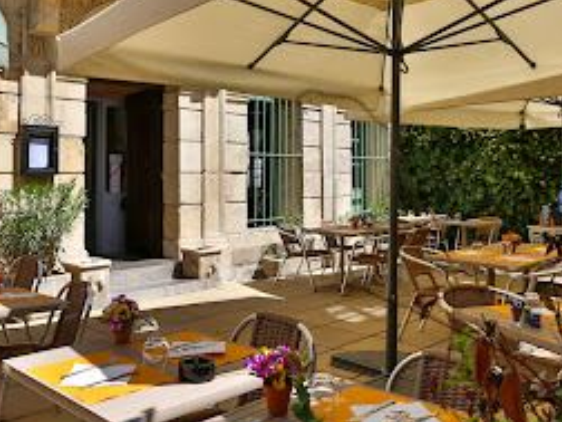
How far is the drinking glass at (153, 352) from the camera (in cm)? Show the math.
Endpoints: (157, 336), (157, 368)
Actual size ≈ 16.5 cm
Size in pixels = 368 - 336 = 32 px
Focal length ≈ 620 px
Depth = focal length * actual size / size in pixels = 620 * 16.5 / 32 = 319.7 cm
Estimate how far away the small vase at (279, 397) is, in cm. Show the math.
Endpoints: (276, 381), (276, 418)
Actual size ≈ 14.0 cm
Size in pixels = 418 - 381 = 37 px
Depth = focal length * actual size / size in pixels = 620 * 14.0 / 37 = 234.6 cm
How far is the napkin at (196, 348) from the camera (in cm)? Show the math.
Endpoints: (166, 351), (226, 346)
Actual size ≈ 31.5 cm
Size in pixels = sqrt((226 - 166)^2 + (351 - 346)^2) = 60 px
Depth = focal length * actual size / size in pixels = 620 * 31.5 / 60 = 325.5 cm
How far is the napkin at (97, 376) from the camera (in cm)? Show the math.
Endpoints: (61, 380), (134, 373)
Actual size ≈ 33.3 cm
Size in pixels = sqrt((134 - 61)^2 + (380 - 373)^2) = 73 px
Depth = focal length * actual size / size in pixels = 620 * 33.3 / 73 = 282.8 cm
